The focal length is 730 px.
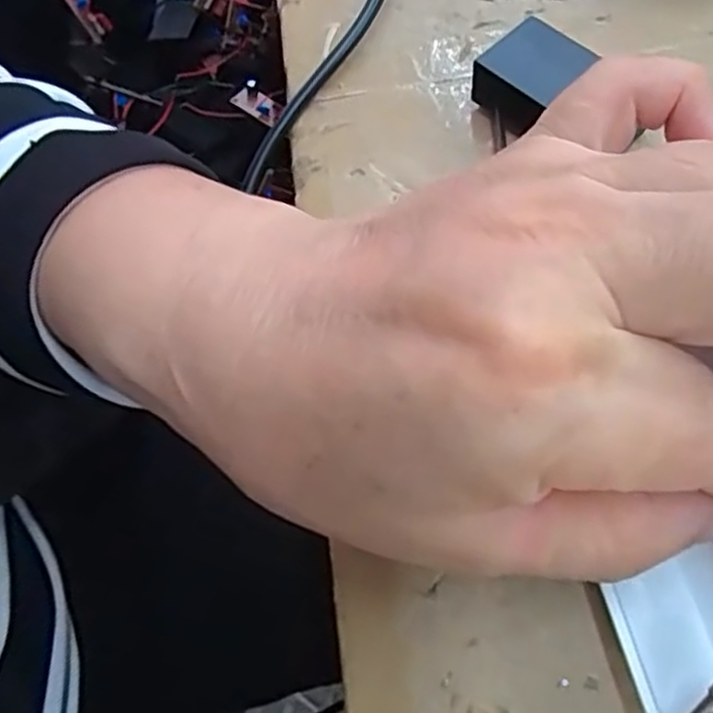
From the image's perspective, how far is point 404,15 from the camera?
0.781 feet

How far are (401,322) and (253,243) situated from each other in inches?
2.02

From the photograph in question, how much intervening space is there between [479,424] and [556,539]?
0.039 m

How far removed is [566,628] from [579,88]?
4.62 inches

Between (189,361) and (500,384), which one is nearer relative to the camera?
(500,384)

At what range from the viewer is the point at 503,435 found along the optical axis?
103 mm

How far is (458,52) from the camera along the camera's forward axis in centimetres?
23.0

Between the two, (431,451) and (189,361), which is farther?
(189,361)

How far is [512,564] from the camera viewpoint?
13.4 centimetres

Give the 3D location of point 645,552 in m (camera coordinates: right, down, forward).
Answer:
(0.053, 0.035, 0.133)

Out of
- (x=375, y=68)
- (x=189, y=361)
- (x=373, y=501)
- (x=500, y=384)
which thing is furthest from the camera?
(x=375, y=68)

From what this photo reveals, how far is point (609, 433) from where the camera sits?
10.3cm

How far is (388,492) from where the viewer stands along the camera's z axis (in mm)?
120

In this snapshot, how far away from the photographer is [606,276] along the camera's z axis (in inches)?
4.08

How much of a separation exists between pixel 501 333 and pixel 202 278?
73mm

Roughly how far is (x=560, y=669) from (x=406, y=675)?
0.108ft

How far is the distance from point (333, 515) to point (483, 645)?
6.3 cm

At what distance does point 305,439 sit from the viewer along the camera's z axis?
0.126m

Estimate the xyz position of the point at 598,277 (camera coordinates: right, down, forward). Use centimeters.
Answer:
(3.6, -1.1, 10.3)

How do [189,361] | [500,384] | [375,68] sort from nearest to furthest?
[500,384]
[189,361]
[375,68]

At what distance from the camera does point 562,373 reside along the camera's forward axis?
101 millimetres

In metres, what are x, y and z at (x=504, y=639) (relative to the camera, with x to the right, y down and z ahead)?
(0.034, 0.061, 0.172)
